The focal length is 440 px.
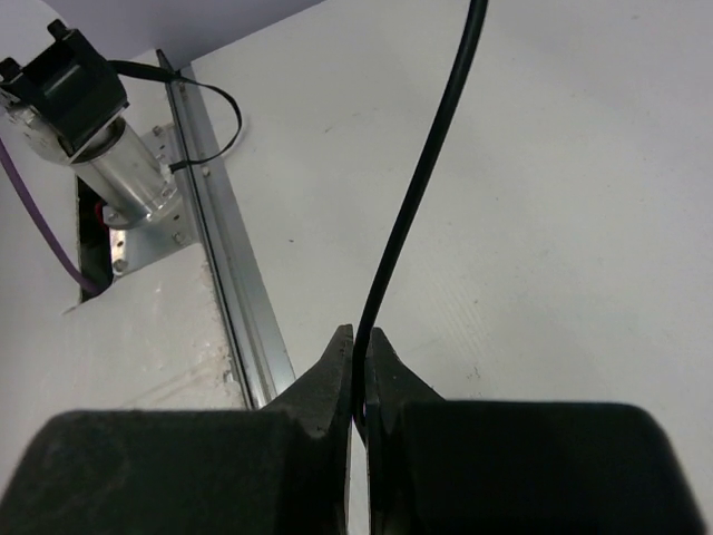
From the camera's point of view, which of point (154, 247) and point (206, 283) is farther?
point (154, 247)

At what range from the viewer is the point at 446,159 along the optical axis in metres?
0.40

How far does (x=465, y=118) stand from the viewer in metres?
0.42

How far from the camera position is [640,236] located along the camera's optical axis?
0.32 meters

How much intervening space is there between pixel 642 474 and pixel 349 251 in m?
0.34

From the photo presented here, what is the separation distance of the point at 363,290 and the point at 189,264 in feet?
0.53

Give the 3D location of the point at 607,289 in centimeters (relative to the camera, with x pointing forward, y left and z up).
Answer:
(30.2, -17.0, -1.3)

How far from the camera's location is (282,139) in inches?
18.26

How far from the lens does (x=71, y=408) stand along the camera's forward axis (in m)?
0.34

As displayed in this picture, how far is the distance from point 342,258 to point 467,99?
213mm

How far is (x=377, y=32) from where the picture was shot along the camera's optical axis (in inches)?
21.04

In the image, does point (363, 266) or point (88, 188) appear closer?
point (363, 266)

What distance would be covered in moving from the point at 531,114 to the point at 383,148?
0.14m

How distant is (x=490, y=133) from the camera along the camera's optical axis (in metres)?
0.40

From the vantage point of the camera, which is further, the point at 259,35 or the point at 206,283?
the point at 259,35

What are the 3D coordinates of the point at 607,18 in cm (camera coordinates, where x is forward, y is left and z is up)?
(45.6, -25.9, 26.6)

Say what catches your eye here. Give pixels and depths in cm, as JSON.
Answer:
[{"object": "rail", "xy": [243, 301], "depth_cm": 36.2}, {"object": "table", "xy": [557, 223], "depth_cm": 33.8}]

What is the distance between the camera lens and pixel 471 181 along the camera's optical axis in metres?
0.38
